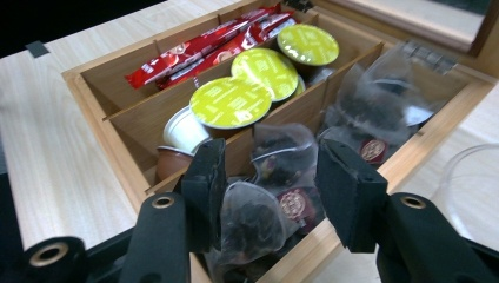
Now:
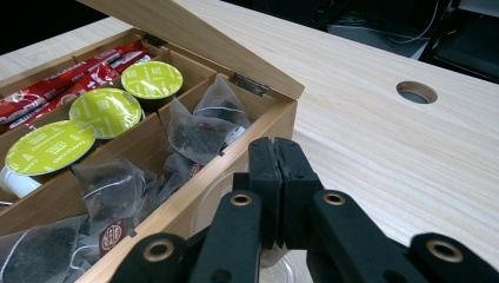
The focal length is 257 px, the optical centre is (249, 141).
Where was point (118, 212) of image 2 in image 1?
[291, 180]
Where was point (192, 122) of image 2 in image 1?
[367, 94]
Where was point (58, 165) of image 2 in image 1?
[244, 121]
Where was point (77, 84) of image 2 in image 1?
[231, 42]
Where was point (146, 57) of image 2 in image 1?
[290, 21]
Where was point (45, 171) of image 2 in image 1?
[233, 125]
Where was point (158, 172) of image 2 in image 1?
hidden
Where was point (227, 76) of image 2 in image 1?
[397, 47]
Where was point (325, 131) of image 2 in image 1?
[480, 125]
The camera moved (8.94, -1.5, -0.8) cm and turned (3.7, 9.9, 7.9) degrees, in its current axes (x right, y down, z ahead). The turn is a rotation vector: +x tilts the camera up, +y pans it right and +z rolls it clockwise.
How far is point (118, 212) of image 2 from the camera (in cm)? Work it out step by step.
Same point in image 1: (291, 180)
Lens distortion: small
Without the rotation = (291, 180) rotated by (-3.7, -9.9, -7.9) degrees = (253, 193)
Disparity in x = 253 - 118 = 135 px
Pixels from centre = 253 - 249 = 4 px
Depth = (focal length * move right - pixels from centre * move ahead) / disparity = (257 * 8.94 - 4 * (-0.8)) / 135 = (2297.58 - (-3.2)) / 135 = 2300.78 / 135 = 17.0 cm
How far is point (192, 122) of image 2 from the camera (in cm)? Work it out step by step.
Same point in image 1: (367, 94)
Lens distortion: small
Without the rotation = (367, 94) rotated by (-3.7, -9.9, -7.9) degrees = (310, 101)
Disparity in x = 310 - 192 = 118 px
Pixels from centre = 310 - 249 = 61 px
Depth = (focal length * move right - pixels from centre * move ahead) / disparity = (257 * 8.94 - 61 * (-0.8)) / 118 = (2297.58 - (-48.8)) / 118 = 2346.38 / 118 = 19.9 cm
